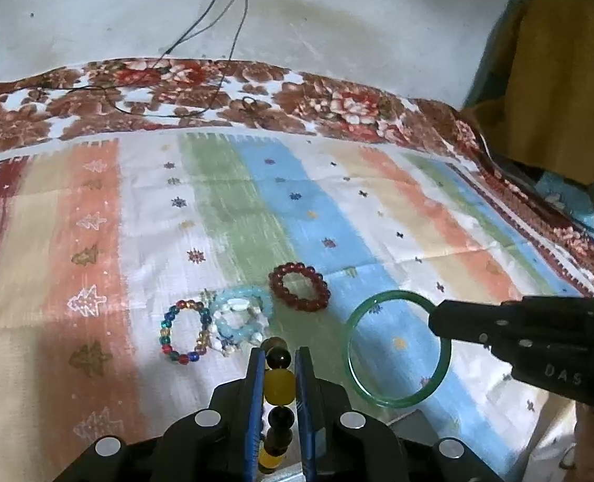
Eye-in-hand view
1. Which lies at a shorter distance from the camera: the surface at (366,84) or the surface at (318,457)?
The surface at (318,457).
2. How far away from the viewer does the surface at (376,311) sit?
15.2 inches.
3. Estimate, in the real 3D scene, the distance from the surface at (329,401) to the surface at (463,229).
26.4 inches.
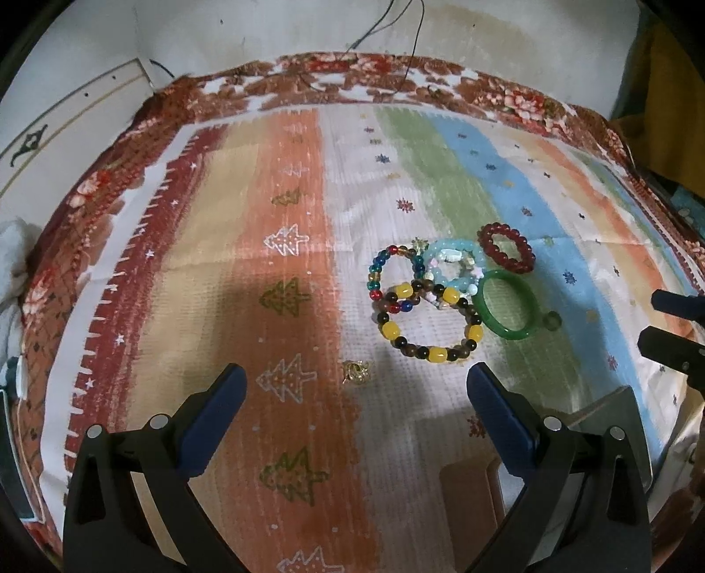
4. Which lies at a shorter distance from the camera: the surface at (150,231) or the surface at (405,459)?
The surface at (405,459).
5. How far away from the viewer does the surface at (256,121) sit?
17.2 inches.
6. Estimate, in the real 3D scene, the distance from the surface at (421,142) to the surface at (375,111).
6.0 inches.
